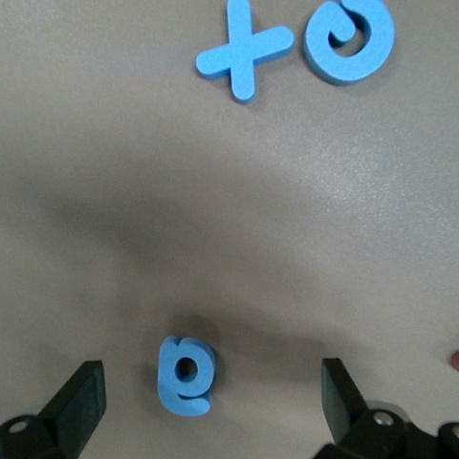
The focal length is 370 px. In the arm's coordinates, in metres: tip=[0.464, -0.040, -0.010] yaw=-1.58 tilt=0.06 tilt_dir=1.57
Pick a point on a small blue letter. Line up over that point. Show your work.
Small blue letter: at (185, 376)
Where the gripper would land: (213, 365)
Offset right in the image ~ -0.012 m
Offset up in the image ~ -0.003 m
Image right, in the arm's axes = (cos(yaw), sin(yaw)) = (cos(-1.58), sin(-1.58)) = (-0.009, -1.000)
Image up, in the arm's axes = (-sin(yaw), cos(yaw)) = (1.000, -0.009)
Move = offset right * image right + offset up * image up = -0.012 * (-0.009, -1.000) + (-0.003) * (1.000, -0.009) = (-0.003, 0.012) m
Goal = tip + move = (0.464, -0.040) + (-0.003, 0.012) = (0.461, -0.028) m
Length of the move = sqrt((-0.003)**2 + 0.012**2) = 0.012 m
Lined up already (within 0.02 m)? 0.012 < 0.02, so yes
